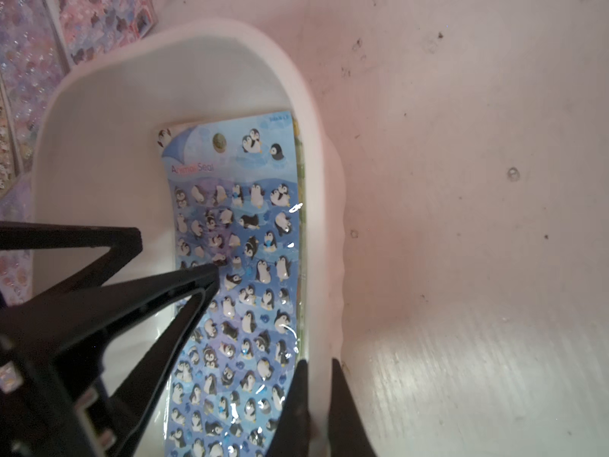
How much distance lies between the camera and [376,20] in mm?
142

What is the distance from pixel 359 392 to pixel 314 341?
0.276 feet

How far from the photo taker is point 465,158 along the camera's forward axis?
0.124m

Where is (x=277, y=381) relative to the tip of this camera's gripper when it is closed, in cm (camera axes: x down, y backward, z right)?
(3.4, -5.8, -2.1)

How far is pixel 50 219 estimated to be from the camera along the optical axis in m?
0.152

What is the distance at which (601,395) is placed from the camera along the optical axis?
0.103 m

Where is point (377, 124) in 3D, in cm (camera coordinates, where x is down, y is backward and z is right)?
(-5.4, -14.0, 4.1)

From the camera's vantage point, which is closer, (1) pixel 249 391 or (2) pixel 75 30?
(1) pixel 249 391

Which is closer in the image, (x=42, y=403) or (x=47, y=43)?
(x=42, y=403)

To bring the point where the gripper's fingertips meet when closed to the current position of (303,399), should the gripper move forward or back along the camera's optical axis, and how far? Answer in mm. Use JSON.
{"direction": "back", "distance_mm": 22}

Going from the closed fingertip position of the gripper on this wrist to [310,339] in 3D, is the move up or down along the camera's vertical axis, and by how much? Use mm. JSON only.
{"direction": "up", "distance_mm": 18}

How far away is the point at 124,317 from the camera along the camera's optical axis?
10.6 centimetres

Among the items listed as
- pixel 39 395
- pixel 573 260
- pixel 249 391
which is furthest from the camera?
pixel 249 391

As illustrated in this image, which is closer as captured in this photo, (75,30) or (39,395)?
(39,395)

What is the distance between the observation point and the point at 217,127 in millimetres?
148

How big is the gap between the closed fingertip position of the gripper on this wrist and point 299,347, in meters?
0.054

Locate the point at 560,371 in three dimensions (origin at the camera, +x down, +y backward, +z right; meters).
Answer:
(0.059, -0.108, 0.114)

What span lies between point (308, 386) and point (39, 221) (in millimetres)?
172

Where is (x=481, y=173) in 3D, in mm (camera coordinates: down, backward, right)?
(-25, -121, 87)

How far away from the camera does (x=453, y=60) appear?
12.7 cm

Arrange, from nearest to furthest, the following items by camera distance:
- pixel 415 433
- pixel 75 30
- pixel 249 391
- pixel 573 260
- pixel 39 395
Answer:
pixel 39 395
pixel 573 260
pixel 415 433
pixel 249 391
pixel 75 30

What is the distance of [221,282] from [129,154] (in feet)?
0.308

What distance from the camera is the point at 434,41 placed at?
0.131 meters

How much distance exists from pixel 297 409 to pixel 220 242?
0.113m

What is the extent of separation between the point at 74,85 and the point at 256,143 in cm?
9.1

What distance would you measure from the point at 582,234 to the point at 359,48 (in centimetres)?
13.9

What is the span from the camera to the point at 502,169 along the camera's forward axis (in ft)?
0.387
